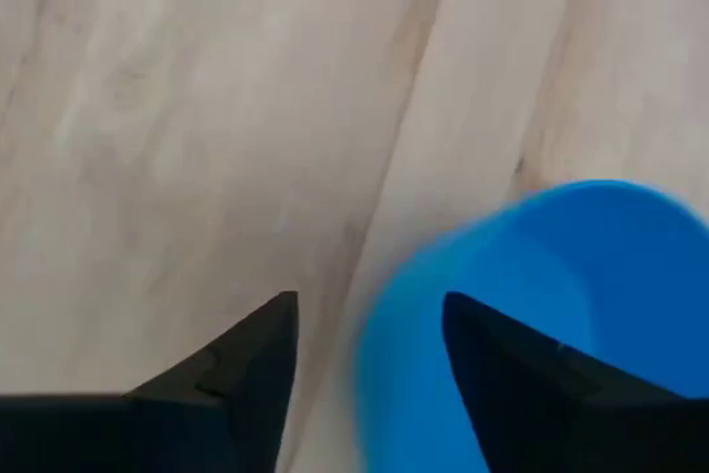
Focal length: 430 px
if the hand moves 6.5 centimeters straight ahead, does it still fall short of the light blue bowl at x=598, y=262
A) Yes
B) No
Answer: B
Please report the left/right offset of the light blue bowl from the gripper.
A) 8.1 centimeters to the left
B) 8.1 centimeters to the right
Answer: B
